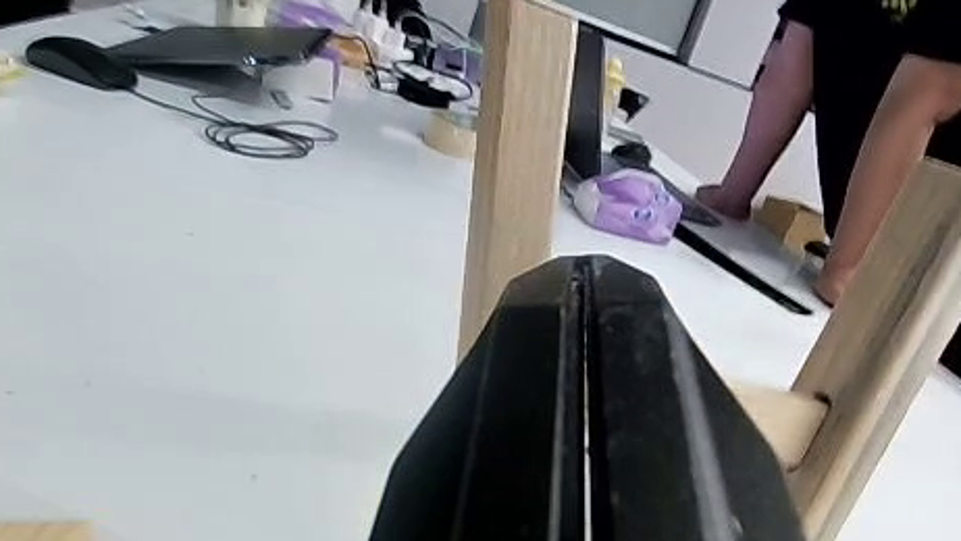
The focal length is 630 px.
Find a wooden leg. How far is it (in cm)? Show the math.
Location: (531, 40)
Endpoints: (475, 176), (558, 183)
Apparent size = √((558 − 475)² + (183 − 176)²) = 83 px
Real size ≈ 2.2 cm
Distance = focal length × real size / apparent size = 630 × 2.2 / 83 = 16.7 cm
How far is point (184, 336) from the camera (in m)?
0.353
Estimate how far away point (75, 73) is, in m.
0.656
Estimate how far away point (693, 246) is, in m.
0.888
